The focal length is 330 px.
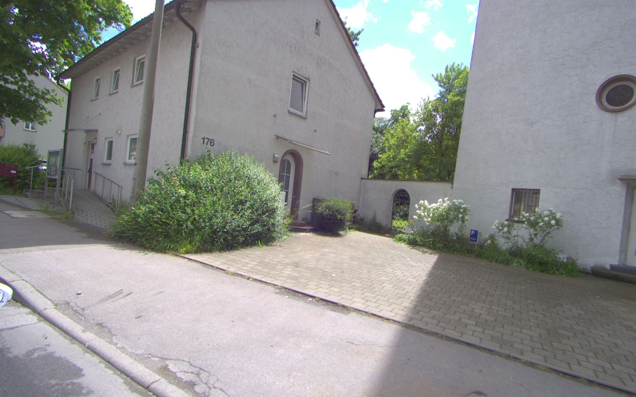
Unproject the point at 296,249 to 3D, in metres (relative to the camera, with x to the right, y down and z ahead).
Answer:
(-0.57, 1.00, 8.12)

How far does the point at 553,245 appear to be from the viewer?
386 inches

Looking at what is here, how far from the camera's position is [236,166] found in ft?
27.2

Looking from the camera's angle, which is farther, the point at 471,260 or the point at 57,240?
the point at 471,260

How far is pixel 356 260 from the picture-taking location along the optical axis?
759 centimetres

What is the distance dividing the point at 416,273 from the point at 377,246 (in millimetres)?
3157

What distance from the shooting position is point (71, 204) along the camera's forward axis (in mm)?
9619

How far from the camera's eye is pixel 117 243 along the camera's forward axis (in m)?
6.75

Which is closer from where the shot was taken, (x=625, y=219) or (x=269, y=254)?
(x=269, y=254)

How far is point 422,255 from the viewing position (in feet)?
31.0

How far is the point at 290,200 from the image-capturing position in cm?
1238

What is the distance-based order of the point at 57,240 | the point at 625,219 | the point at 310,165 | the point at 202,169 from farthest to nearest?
the point at 310,165, the point at 625,219, the point at 202,169, the point at 57,240

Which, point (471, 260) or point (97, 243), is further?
point (471, 260)

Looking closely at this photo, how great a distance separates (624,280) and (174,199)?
435 inches

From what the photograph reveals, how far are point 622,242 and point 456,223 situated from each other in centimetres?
452

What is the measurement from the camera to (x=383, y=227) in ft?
47.4

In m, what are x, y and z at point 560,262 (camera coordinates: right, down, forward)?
(6.61, 1.44, 8.96)

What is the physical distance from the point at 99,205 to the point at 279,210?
685 centimetres

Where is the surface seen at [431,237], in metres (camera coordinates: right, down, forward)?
(3.76, 0.98, 10.99)

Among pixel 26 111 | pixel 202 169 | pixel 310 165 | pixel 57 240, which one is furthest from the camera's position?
pixel 26 111

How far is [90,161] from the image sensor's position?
49.1 ft

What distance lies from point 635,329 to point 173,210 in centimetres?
818

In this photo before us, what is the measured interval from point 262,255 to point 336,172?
7559mm
